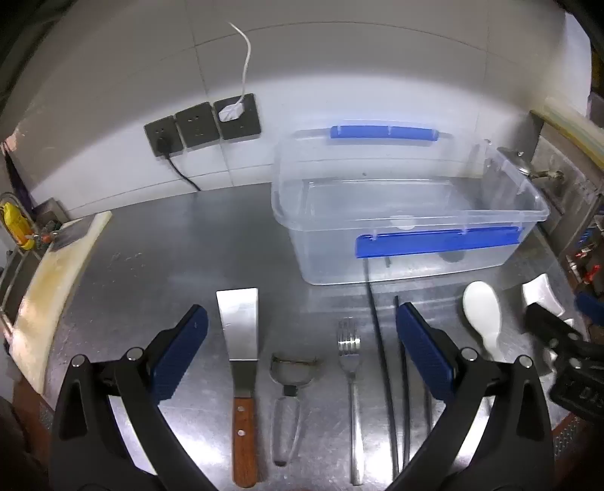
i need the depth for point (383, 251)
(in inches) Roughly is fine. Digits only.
9
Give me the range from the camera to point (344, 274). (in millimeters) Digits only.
287
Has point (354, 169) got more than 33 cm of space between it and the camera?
yes
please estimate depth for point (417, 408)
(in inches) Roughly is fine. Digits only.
7
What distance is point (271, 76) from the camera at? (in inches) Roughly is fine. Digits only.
14
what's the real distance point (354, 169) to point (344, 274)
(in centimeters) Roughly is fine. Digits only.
28
